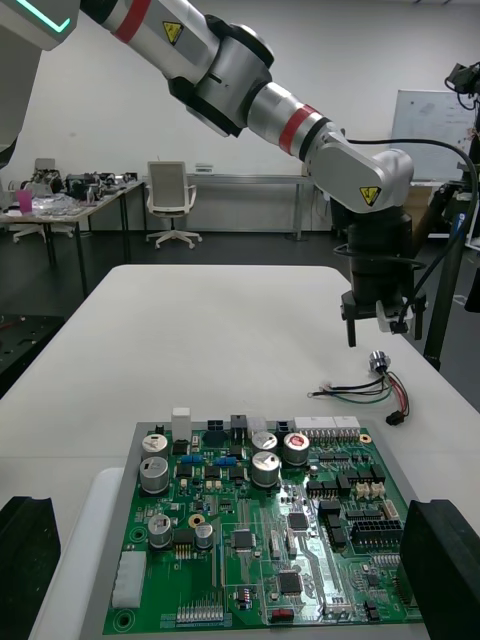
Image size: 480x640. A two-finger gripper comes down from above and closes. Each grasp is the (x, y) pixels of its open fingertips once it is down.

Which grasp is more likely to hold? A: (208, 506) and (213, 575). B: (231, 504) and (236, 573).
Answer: A

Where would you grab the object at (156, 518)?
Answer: [[178, 570], [185, 510]]

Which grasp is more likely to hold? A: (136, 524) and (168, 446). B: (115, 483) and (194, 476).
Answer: B

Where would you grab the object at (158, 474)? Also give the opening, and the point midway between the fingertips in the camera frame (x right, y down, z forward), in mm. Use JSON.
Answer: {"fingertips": [[125, 483], [185, 479]], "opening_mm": 38, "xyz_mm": [-50, 103, 250]}

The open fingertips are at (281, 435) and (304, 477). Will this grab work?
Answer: Yes

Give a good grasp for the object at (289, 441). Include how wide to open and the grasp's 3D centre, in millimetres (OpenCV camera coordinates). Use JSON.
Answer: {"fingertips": [[280, 436], [315, 474]], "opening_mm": 41, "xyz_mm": [44, 94, 276]}

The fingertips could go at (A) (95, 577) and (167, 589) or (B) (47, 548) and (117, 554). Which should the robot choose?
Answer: A

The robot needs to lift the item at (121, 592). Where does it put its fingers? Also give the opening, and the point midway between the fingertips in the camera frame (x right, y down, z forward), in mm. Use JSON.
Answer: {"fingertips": [[96, 583], [166, 583]], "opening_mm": 35, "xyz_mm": [-51, 131, 194]}

